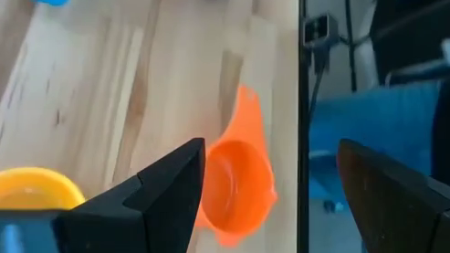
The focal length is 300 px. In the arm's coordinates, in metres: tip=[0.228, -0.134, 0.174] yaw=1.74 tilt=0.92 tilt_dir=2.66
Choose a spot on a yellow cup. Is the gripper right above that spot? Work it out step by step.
Yellow cup: at (26, 188)
Where the gripper would land: (122, 181)
Gap right in the picture ≈ -0.067 m
Gap up in the picture ≈ -0.008 m
Picture right, in the arm's axes = (cos(yaw), sin(yaw)) = (cos(1.74), sin(1.74)) = (-0.168, 0.986)
Picture up, in the arm's axes = (-sin(yaw), cos(yaw)) = (-0.986, -0.168)
Move = gap right · picture right + gap up · picture up = -0.067 · (-0.168, 0.986) + (-0.008) · (-0.986, -0.168) = (0.019, -0.065) m
Target = tip + move = (0.228, -0.134) + (0.019, -0.065) = (0.247, -0.199) m
Distance to move = √(0.019² + (-0.065)²) = 0.068 m
Lined up (within 0.02 m)? 0.068 ≥ 0.02, so no
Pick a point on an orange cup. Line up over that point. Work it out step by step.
Orange cup: at (239, 195)
Where the gripper would land: (122, 181)
Gap right in the picture ≈ 0.115 m
Gap up in the picture ≈ -0.009 m
Picture right, in the arm's axes = (cos(yaw), sin(yaw)) = (cos(1.74), sin(1.74)) = (-0.168, 0.986)
Picture up, in the arm's axes = (-sin(yaw), cos(yaw)) = (-0.986, -0.168)
Move = gap right · picture right + gap up · picture up = 0.115 · (-0.168, 0.986) + (-0.009) · (-0.986, -0.168) = (-0.010, 0.115) m
Target = tip + move = (0.228, -0.134) + (-0.010, 0.115) = (0.218, -0.019) m
Distance to move = √((-0.010)² + 0.115²) = 0.115 m
Already lined up (within 0.02 m)? 0.115 ≥ 0.02, so no
